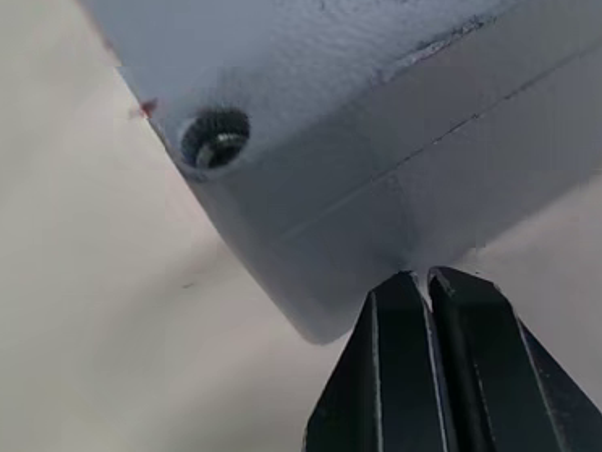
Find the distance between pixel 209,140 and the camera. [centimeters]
6.4 centimeters
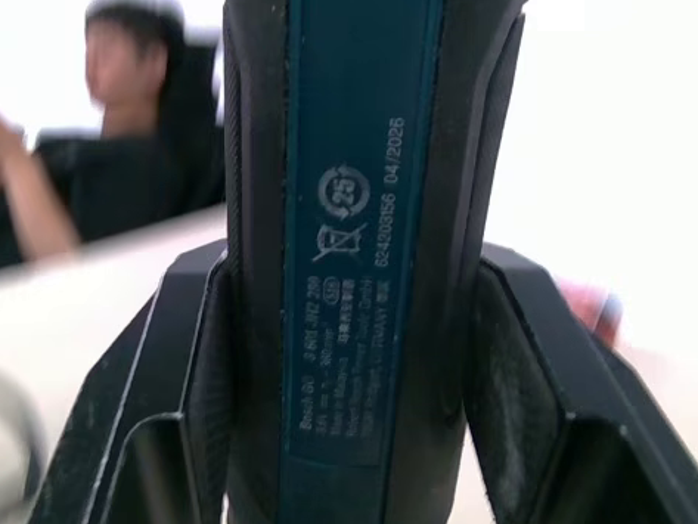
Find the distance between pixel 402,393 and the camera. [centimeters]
7.7 centimeters
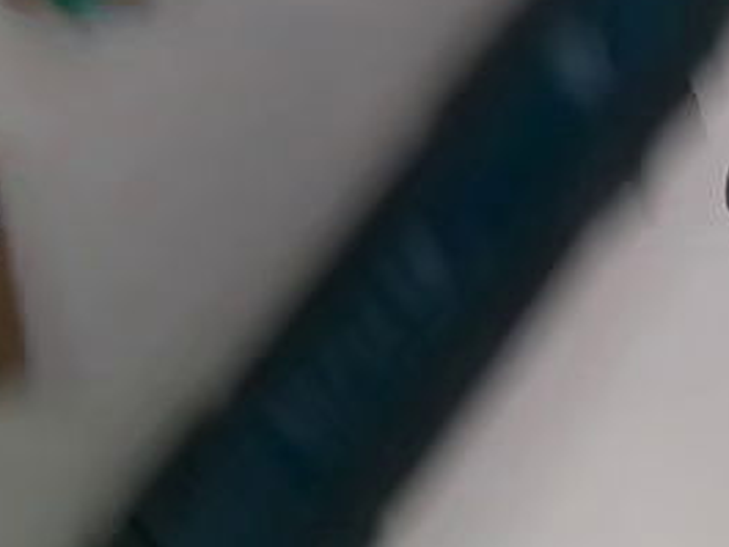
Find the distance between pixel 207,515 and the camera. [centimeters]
17.0 centimeters
